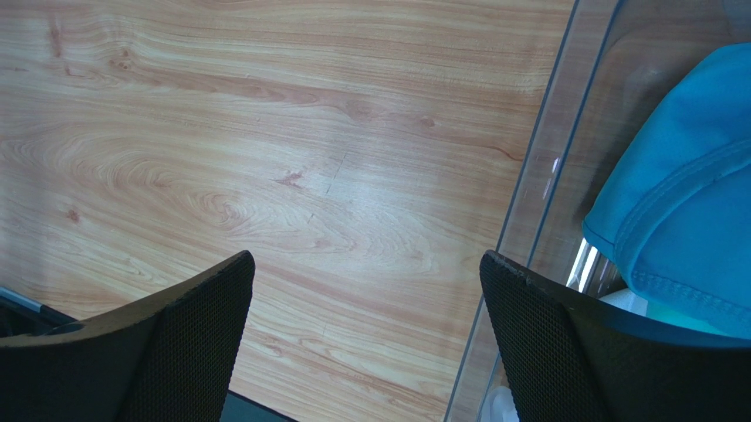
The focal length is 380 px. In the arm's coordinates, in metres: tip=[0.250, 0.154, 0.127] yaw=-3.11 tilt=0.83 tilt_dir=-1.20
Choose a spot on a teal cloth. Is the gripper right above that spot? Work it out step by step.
Teal cloth: at (669, 217)
Where the gripper would land: (428, 216)
Error right in the image ≈ 0.118 m
Error up in the image ≈ 0.011 m
Image right, in the arm's axes = (cos(yaw), sin(yaw)) = (cos(-3.11), sin(-3.11)) = (-1.000, -0.032)
Image up, in the arm's axes = (-sin(yaw), cos(yaw)) = (0.032, -1.000)
Move = error right · image right + error up · image up = 0.118 · (-1.000, -0.032) + 0.011 · (0.032, -1.000) = (-0.118, -0.015) m
New position = tip + move = (0.250, 0.154) + (-0.118, -0.015) = (0.132, 0.139) m
Distance to move = √((-0.118)² + (-0.015)²) = 0.119 m
Lined up (within 0.02 m)? 0.119 ≥ 0.02, so no
